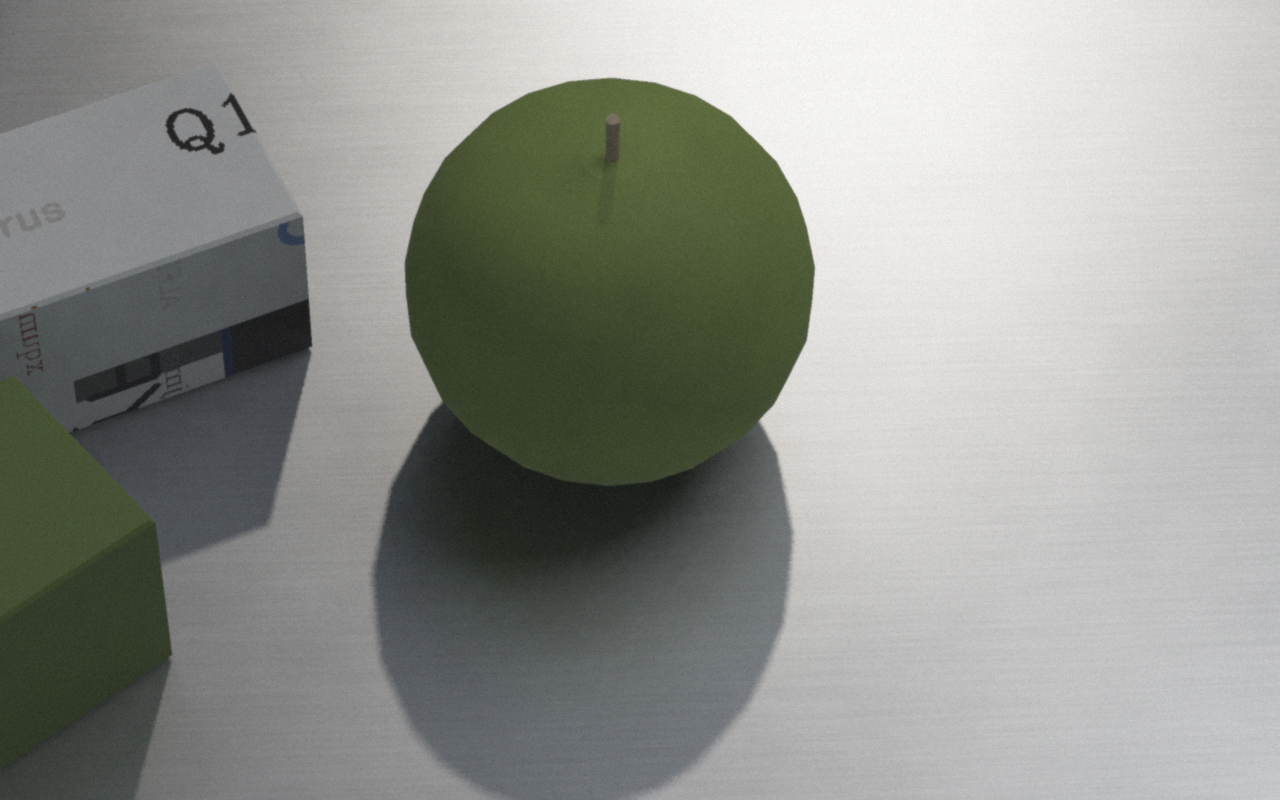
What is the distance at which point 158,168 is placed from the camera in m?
0.77

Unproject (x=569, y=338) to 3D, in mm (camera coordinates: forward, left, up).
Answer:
(730, 12, 11)

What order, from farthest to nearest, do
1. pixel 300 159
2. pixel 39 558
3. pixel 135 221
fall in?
pixel 300 159
pixel 135 221
pixel 39 558

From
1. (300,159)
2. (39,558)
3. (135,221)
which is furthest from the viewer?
(300,159)

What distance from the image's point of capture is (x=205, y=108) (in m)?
0.78

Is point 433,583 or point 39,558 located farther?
point 433,583

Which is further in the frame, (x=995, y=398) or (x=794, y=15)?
(x=794, y=15)

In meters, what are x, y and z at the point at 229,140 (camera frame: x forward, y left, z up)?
(0.777, 0.077, 0.049)

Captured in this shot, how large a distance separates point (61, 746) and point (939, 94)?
0.752 feet

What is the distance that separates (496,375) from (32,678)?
9.8 centimetres

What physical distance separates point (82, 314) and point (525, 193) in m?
0.09

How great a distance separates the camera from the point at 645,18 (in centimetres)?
85.4

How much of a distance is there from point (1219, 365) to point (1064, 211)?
0.05 metres

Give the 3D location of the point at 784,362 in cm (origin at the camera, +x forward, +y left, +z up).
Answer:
(75.2, -2.6, 0.7)

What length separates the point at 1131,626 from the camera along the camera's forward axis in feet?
2.50

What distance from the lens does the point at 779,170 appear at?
0.76m

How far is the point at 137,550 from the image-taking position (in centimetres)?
72.3

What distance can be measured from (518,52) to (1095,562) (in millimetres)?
168

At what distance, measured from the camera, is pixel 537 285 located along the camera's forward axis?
2.397 feet

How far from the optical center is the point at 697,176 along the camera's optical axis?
73.8 centimetres

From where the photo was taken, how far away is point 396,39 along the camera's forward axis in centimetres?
84.9

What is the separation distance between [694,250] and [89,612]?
12.4 centimetres

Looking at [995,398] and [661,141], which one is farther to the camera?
[995,398]
